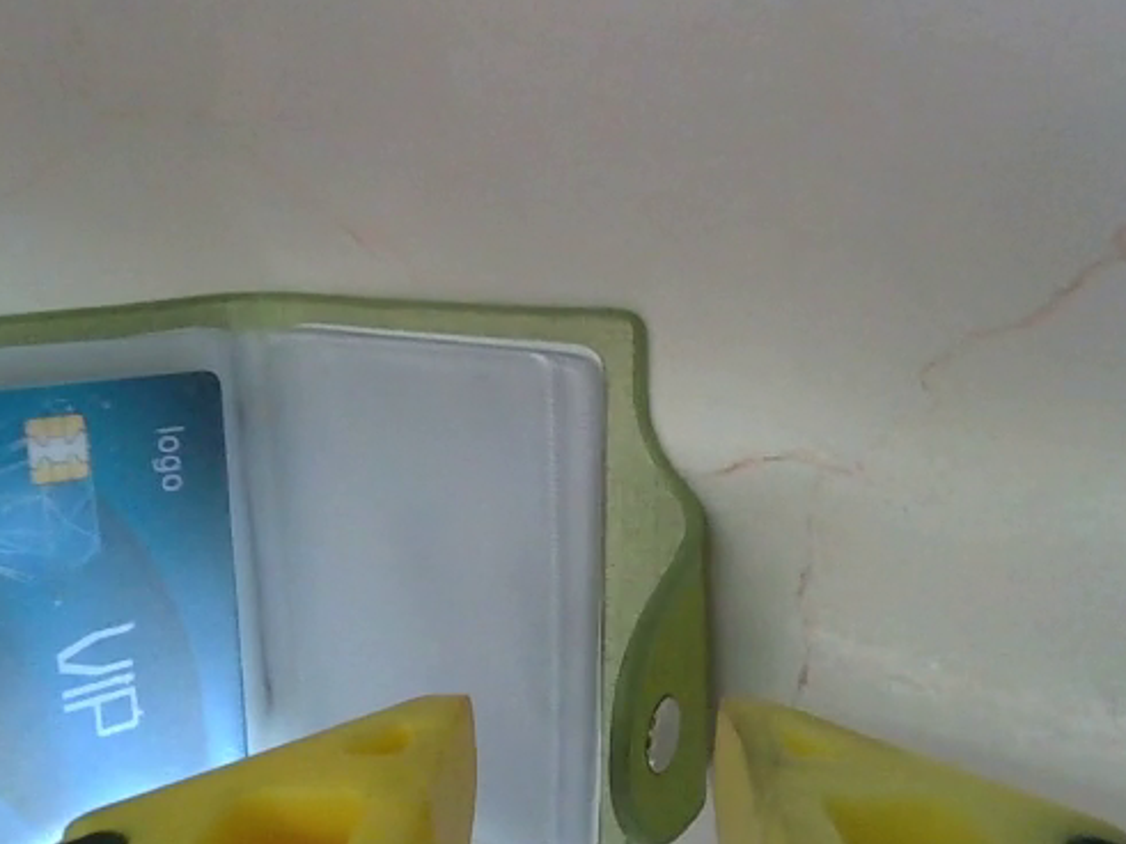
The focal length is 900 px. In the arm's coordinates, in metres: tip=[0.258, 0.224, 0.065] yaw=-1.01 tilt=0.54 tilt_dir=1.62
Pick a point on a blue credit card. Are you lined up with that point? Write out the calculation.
Blue credit card: at (44, 526)
Spot straight below the gripper: (750, 572)
Error right in the image: about -0.109 m
Error up in the image: about 0.002 m
Image right, in the arm's axes = (cos(yaw), sin(yaw)) = (cos(-1.01), sin(-1.01)) = (0.532, -0.847)
Image up, in the arm's axes = (-sin(yaw), cos(yaw)) = (0.847, 0.532)
Move = error right * image right + error up * image up = -0.109 * (0.532, -0.847) + 0.002 * (0.847, 0.532) = (-0.056, 0.093) m
Target = tip + move = (0.258, 0.224) + (-0.056, 0.093) = (0.202, 0.317) m
Length of the move = sqrt((-0.056)^2 + 0.093^2) = 0.109 m
Lined up (within 0.02 m)? 0.109 >= 0.02, so no
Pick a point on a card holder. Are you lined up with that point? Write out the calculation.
Card holder: at (446, 498)
Spot straight below the gripper: (750, 572)
Error right in the image: about -0.056 m
Error up in the image: about 0.003 m
Image right, in the arm's axes = (cos(yaw), sin(yaw)) = (cos(-1.01), sin(-1.01)) = (0.532, -0.847)
Image up, in the arm's axes = (-sin(yaw), cos(yaw)) = (0.847, 0.532)
Move = error right * image right + error up * image up = -0.056 * (0.532, -0.847) + 0.003 * (0.847, 0.532) = (-0.027, 0.049) m
Target = tip + move = (0.258, 0.224) + (-0.027, 0.049) = (0.231, 0.273) m
Length of the move = sqrt((-0.027)^2 + 0.049^2) = 0.056 m
Lined up (within 0.02 m)? 0.056 >= 0.02, so no
